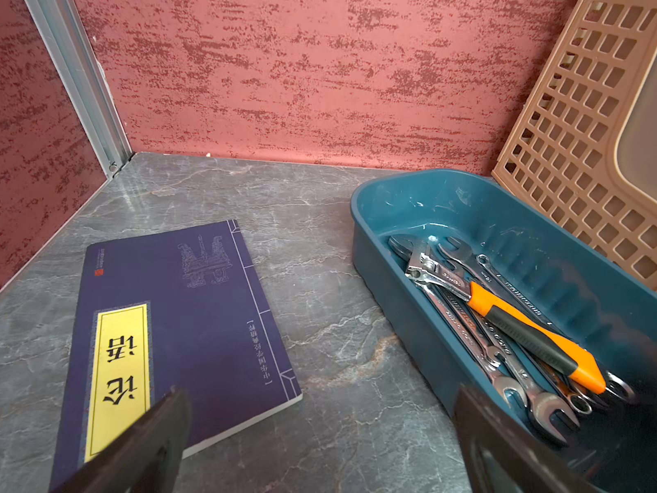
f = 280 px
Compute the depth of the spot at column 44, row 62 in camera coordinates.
12.2 inches or so.

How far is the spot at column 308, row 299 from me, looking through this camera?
Maybe 9.7 inches.

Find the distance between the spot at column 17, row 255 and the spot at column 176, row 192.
Roughly 6.8 inches.

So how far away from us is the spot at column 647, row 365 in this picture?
7.8 inches from the camera.

